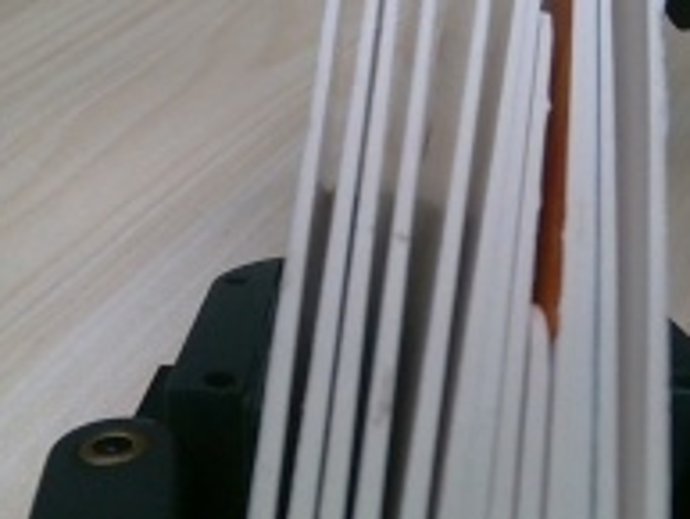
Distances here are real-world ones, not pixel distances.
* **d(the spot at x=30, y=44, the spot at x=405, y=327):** 240 mm
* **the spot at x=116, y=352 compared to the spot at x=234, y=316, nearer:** The spot at x=234, y=316
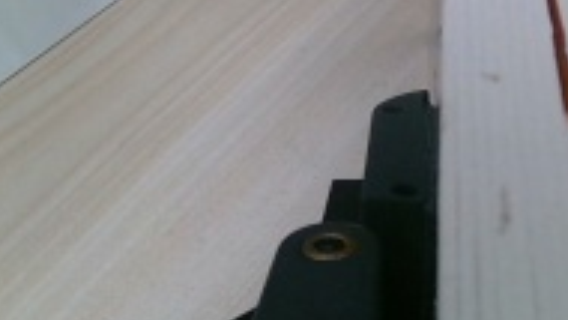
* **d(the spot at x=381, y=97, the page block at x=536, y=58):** 148 mm
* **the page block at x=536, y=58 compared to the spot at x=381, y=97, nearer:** The page block at x=536, y=58
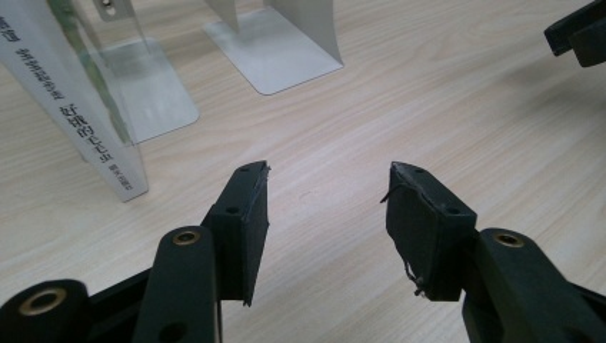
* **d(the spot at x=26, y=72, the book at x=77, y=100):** 20 mm
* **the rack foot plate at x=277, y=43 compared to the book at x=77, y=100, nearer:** The book
